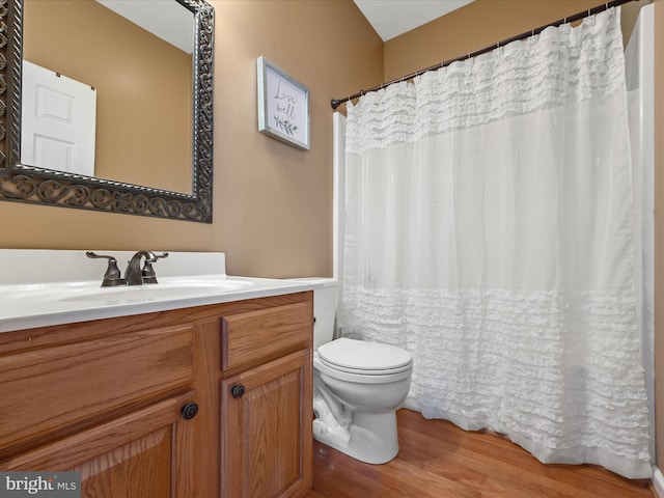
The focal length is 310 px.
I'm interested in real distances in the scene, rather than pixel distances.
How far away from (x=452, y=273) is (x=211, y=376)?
1273mm

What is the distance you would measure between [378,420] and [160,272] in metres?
1.07

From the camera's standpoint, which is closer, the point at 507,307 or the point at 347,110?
the point at 507,307

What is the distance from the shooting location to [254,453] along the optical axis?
882mm

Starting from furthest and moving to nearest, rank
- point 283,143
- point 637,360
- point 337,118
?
point 337,118
point 283,143
point 637,360

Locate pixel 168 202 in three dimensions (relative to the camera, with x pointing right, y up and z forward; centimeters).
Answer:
(-62, 18, 119)

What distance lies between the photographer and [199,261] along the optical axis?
1250mm

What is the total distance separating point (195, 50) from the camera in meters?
1.27

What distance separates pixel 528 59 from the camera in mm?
1484

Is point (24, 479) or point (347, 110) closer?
point (24, 479)

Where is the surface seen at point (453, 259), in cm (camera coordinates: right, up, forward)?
(63, -6, 163)

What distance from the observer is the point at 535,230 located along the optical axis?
1441 mm

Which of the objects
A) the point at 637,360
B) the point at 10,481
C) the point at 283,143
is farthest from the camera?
the point at 283,143

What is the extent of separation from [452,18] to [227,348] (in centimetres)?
256

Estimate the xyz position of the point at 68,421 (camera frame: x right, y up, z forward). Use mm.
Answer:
(-459, -301, 547)

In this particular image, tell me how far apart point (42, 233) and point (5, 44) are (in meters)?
0.51

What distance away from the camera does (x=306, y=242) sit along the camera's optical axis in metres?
1.84

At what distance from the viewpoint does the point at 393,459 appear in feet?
4.47

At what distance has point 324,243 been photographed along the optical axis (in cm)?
199

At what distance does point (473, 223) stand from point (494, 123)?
500 mm

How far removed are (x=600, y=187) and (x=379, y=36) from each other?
1951 millimetres

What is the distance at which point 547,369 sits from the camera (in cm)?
138

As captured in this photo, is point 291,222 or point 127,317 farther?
point 291,222
